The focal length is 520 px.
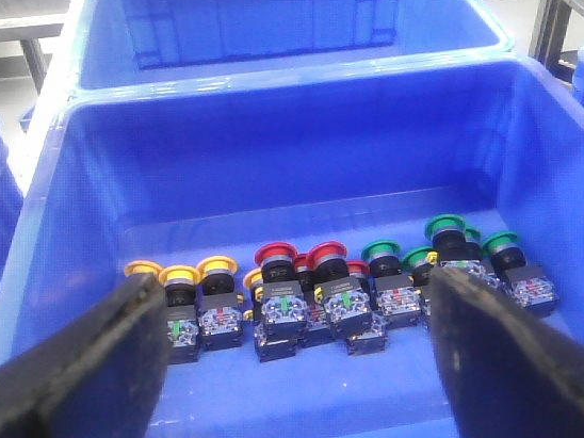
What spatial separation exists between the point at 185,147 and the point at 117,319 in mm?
408

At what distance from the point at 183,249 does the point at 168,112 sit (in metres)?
0.145

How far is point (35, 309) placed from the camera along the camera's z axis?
326mm

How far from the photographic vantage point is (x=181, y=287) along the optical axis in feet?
1.523

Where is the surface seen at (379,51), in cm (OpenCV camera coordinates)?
(13.3, -25.3, 77.6)

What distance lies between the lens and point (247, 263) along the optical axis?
20.30 inches

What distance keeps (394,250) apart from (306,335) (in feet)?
0.392

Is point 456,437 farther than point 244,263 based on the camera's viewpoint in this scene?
No

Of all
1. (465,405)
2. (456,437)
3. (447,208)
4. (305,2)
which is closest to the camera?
(465,405)

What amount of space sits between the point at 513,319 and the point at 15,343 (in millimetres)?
284

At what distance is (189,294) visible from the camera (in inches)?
18.28

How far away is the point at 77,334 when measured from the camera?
8.4 centimetres

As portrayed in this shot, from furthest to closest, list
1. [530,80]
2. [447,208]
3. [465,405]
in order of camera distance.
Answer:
[447,208], [530,80], [465,405]

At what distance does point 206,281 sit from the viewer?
47.2 cm

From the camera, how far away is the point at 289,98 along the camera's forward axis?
46.2cm

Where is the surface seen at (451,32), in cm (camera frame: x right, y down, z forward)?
(18.9, -22.1, 60.8)

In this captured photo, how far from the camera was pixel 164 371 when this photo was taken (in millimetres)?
111

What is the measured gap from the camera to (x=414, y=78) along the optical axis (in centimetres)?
46.6

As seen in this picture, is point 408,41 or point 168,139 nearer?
point 168,139

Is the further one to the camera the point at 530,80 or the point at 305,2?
the point at 305,2

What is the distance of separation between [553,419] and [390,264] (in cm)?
40.7

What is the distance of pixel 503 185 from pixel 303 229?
0.690 feet

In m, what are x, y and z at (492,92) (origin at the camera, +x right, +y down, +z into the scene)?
(0.190, -0.120, 0.488)
